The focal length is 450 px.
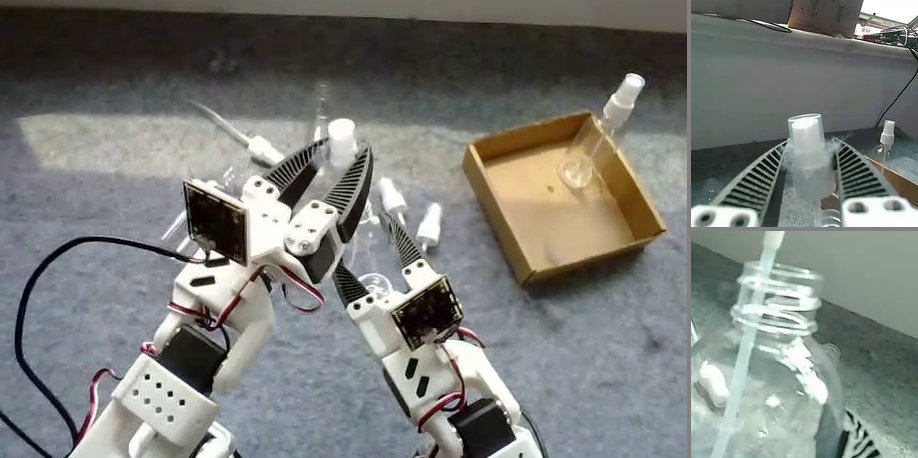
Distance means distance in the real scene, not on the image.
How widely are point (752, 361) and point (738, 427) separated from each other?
0.051 ft

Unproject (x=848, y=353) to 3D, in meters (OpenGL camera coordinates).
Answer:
(0.041, -0.009, -0.435)

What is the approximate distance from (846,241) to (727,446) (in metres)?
0.412

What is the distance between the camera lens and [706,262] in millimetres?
524

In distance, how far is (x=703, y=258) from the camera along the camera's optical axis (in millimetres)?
530

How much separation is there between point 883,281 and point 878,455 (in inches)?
15.68

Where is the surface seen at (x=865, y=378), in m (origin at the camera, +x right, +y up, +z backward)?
(0.053, -0.030, -0.408)

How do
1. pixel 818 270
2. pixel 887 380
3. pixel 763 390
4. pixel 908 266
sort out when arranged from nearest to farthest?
pixel 763 390 < pixel 887 380 < pixel 908 266 < pixel 818 270

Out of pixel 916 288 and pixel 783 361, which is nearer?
pixel 783 361

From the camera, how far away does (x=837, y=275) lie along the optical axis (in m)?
0.505

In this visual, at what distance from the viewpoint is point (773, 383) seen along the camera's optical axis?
103 mm

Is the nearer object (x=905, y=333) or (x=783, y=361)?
(x=783, y=361)

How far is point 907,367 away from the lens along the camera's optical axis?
0.443m

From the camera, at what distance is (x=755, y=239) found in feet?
1.740

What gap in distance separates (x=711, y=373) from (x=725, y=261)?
1.499 feet

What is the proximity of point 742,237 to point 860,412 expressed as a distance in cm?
27.6

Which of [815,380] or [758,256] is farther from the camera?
[758,256]

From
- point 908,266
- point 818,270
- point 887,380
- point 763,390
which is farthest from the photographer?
point 818,270

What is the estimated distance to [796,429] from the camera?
106 millimetres

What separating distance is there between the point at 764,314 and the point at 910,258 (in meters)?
0.390

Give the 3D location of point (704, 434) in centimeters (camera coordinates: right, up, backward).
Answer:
(-2.3, -2.1, -10.2)

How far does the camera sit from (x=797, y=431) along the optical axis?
106mm

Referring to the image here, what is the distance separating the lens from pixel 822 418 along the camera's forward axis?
0.359ft
